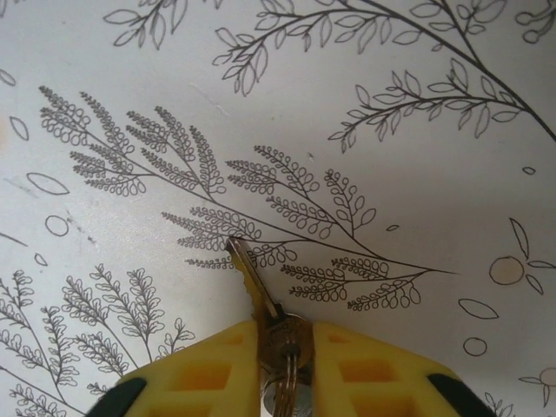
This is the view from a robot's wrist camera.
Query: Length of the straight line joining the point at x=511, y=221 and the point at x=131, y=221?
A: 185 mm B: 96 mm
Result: B: 96 mm
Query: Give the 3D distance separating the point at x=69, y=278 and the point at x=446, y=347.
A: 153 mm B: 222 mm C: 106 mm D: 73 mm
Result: C: 106 mm
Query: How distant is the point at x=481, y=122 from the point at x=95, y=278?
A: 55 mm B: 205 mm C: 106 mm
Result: C: 106 mm
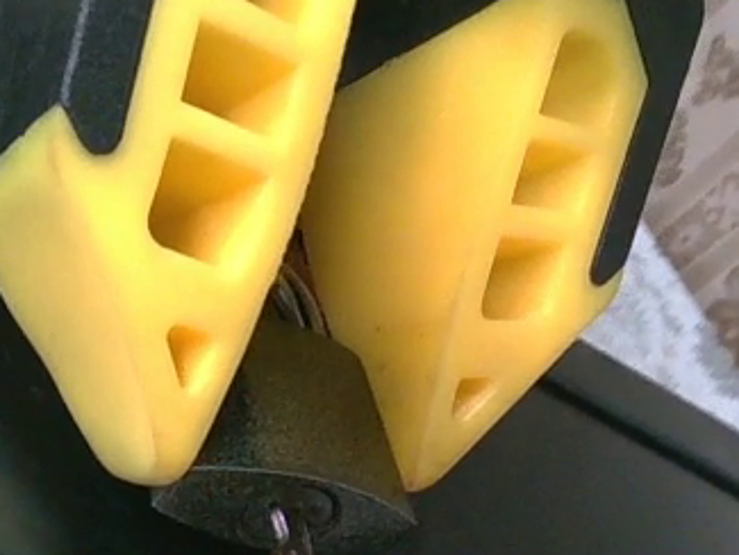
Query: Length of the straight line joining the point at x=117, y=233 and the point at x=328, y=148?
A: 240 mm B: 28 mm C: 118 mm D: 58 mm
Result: D: 58 mm
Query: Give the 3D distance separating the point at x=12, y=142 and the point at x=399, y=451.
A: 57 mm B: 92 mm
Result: A: 57 mm
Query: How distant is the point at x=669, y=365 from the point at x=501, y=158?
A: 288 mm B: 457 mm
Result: B: 457 mm
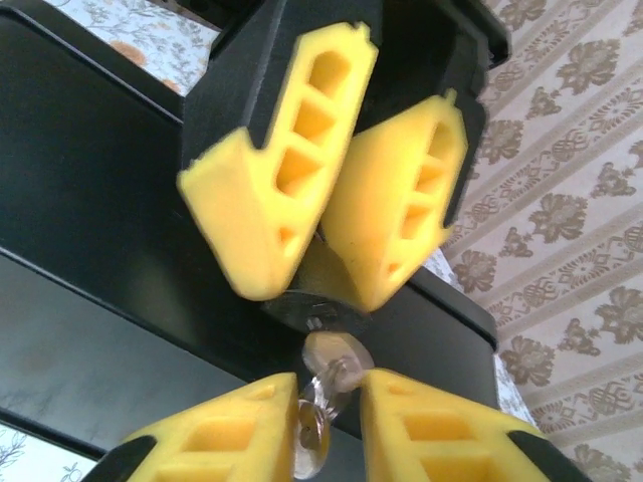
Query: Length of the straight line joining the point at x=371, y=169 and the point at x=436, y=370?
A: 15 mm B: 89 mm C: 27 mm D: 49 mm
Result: B: 89 mm
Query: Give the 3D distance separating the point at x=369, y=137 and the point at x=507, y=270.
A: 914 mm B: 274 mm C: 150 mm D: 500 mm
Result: D: 500 mm
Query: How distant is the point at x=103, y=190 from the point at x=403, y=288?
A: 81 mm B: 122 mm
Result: B: 122 mm
